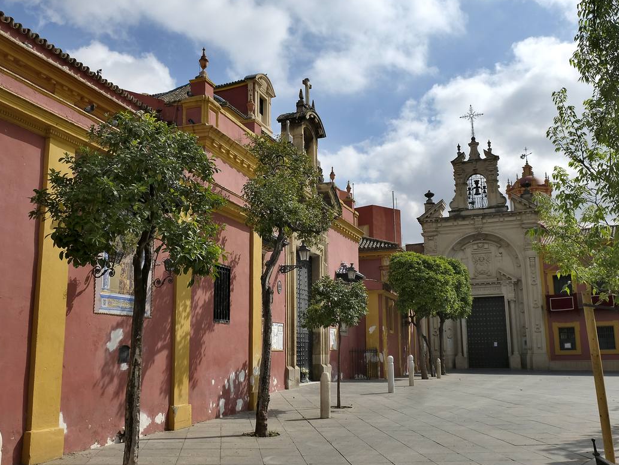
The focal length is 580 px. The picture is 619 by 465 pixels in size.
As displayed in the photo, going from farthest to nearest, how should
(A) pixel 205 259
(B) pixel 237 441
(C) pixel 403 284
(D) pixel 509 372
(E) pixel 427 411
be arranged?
(D) pixel 509 372 → (C) pixel 403 284 → (E) pixel 427 411 → (B) pixel 237 441 → (A) pixel 205 259

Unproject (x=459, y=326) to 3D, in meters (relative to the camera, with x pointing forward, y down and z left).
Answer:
(33.61, 5.44, -8.71)

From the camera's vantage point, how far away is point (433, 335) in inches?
1312

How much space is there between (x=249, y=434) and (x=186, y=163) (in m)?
5.07

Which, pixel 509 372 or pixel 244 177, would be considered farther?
pixel 509 372

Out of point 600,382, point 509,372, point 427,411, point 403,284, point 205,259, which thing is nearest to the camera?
point 600,382

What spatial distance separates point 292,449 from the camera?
8.65 metres

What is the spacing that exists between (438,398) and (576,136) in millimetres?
11154

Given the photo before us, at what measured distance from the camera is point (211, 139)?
12521 mm

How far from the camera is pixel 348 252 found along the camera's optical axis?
24.5 metres

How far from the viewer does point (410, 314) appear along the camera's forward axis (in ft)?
90.4

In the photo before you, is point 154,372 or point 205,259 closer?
point 205,259

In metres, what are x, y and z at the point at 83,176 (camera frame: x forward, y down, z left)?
(6.43, -0.63, 2.53)

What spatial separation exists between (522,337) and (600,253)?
28662mm

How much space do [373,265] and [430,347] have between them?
15.5ft

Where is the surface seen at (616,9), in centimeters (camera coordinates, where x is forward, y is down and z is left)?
(574, -220, -304)

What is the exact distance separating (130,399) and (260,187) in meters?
5.35

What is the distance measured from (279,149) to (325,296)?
4.36 meters

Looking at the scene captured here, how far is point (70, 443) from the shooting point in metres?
8.03

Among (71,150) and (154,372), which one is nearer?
(71,150)

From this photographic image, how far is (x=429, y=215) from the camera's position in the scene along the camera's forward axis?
35.2 metres

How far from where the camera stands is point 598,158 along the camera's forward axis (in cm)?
588

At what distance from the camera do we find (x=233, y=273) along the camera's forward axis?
43.2 ft
